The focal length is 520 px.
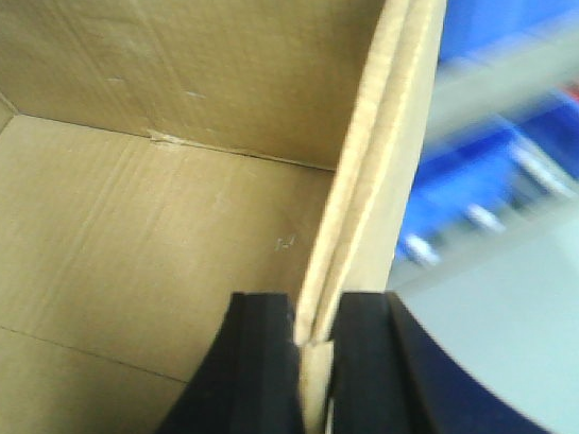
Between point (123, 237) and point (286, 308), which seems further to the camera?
point (123, 237)

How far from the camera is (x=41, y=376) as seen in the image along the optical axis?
1.030ft

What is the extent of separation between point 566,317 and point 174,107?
3.890ft

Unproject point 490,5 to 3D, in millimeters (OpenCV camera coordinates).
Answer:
(160, -168, 407)

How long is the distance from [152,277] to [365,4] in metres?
0.204

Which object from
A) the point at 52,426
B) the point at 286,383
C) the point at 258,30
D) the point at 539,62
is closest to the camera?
the point at 286,383

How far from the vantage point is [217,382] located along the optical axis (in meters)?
0.083

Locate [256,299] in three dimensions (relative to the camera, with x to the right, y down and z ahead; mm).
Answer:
(-6, 16, 104)

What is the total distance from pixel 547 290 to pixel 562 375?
193 mm

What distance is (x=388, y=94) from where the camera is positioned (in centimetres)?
10.9

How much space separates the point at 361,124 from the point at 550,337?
1278mm

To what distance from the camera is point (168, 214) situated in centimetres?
34.1

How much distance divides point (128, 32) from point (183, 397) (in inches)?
9.42

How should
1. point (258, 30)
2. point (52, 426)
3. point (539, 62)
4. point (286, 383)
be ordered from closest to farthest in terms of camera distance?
point (286, 383) → point (258, 30) → point (52, 426) → point (539, 62)

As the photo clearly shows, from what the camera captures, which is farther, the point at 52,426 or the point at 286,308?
the point at 52,426

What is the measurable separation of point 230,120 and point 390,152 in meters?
0.225

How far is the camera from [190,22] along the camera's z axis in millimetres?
253

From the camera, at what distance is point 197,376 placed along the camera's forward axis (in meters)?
0.087

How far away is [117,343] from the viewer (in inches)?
12.36

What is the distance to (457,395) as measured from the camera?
0.244 feet

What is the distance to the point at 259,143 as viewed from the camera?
1.093 feet

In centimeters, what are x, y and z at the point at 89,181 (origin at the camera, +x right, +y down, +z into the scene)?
(-13.4, -2.4, 35.9)
